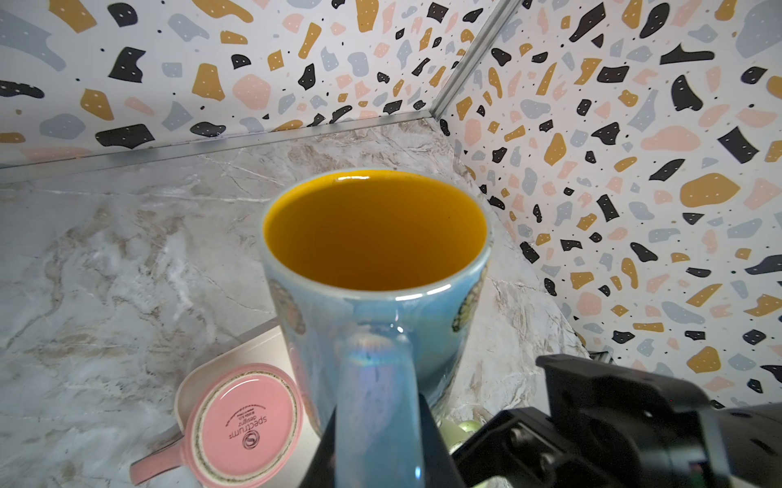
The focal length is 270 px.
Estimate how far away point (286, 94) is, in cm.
46.2
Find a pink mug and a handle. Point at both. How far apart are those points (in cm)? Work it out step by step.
Pink mug: pixel (234, 448), depth ≈ 21.2 cm
Handle: pixel (378, 449), depth ≈ 6.2 cm
Gap across the image ≈ 15.1 cm
Depth gap = 21.2 - 6.2 = 15.0 cm
Total distance = √(gap across the image² + depth gap²) = √(15.1² + 15.0²) = 21.3 cm
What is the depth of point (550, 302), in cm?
65.3
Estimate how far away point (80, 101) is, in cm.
31.1
